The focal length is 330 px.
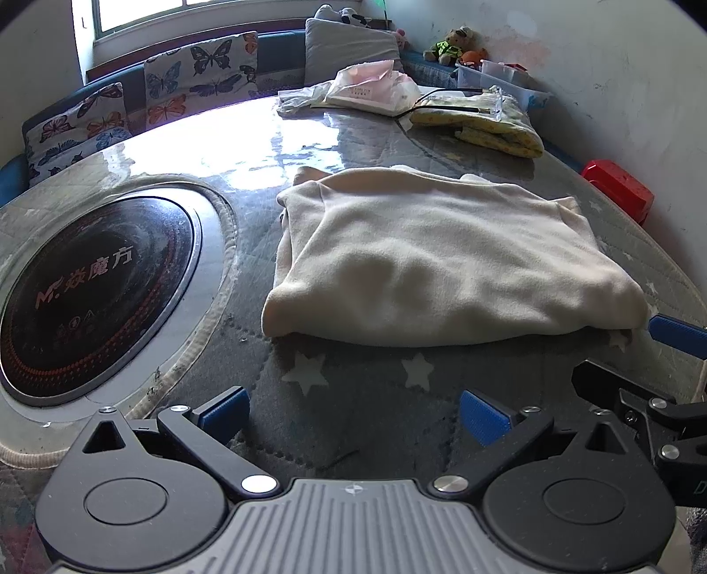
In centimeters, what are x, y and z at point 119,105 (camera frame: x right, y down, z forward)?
(-117.9, -102.5, 108.2)

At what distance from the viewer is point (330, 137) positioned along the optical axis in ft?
1.176

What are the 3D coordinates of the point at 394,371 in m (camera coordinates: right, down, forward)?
(0.021, 0.033, 0.173)

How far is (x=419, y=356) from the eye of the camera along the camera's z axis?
0.589 feet

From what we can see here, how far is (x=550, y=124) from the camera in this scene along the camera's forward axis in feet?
4.020

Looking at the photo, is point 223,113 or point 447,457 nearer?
point 447,457

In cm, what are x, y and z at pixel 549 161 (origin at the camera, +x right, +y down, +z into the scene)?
(28.2, -21.6, 38.3)

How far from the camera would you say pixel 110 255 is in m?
0.228

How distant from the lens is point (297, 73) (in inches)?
58.79

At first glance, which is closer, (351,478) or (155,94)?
(351,478)

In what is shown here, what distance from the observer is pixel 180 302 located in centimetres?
19.5

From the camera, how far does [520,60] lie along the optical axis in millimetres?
1158

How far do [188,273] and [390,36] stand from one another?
2.104 metres

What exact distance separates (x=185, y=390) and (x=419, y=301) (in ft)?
0.447

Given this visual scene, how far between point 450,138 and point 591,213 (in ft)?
0.671

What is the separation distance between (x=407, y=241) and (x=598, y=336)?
158 millimetres

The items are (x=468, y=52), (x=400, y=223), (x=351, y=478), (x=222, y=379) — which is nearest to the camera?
(x=351, y=478)

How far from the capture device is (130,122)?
1182 millimetres

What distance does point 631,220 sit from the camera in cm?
31.6

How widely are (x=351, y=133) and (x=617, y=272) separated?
13.01 inches

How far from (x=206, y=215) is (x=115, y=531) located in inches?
10.37

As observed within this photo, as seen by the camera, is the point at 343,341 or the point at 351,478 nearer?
the point at 351,478

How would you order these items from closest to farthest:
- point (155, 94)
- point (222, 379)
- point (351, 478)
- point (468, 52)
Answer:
1. point (351, 478)
2. point (222, 379)
3. point (155, 94)
4. point (468, 52)
